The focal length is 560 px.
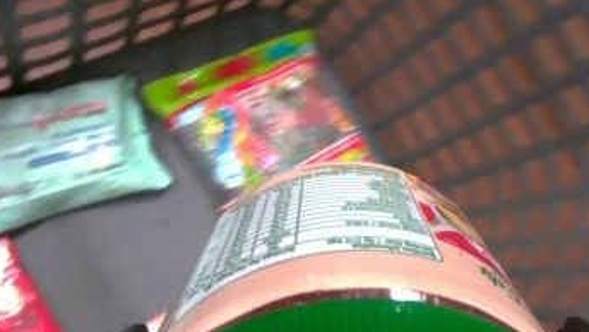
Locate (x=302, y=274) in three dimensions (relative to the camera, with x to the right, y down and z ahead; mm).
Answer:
(1, 15, 76)

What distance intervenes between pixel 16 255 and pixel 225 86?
0.549 feet

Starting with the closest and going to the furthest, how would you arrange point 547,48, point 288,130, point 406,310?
point 406,310, point 547,48, point 288,130

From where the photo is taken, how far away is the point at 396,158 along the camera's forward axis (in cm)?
44.5

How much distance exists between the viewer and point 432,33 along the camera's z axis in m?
0.369

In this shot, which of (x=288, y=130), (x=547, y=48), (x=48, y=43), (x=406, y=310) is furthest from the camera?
(x=288, y=130)

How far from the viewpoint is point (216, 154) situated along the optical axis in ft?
1.264

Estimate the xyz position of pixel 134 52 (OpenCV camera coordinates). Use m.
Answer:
(-0.109, -0.079, 0.399)

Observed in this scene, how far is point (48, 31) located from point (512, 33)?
268 mm

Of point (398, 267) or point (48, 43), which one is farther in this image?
point (48, 43)

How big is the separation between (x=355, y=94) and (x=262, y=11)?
9.8 centimetres

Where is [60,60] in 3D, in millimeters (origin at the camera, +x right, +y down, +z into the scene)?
(-142, -65, 359)

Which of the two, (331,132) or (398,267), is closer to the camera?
(398,267)

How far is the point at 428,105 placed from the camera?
0.397 metres

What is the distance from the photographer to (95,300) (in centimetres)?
35.6

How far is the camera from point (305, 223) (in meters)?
0.089

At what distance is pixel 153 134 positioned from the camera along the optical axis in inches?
15.61

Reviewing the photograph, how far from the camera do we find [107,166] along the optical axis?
352 millimetres

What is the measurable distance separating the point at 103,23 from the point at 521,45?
0.253 metres

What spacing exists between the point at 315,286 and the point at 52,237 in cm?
32.2

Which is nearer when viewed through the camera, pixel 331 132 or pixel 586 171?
pixel 586 171

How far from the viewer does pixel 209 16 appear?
0.422m

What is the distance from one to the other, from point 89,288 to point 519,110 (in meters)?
0.290
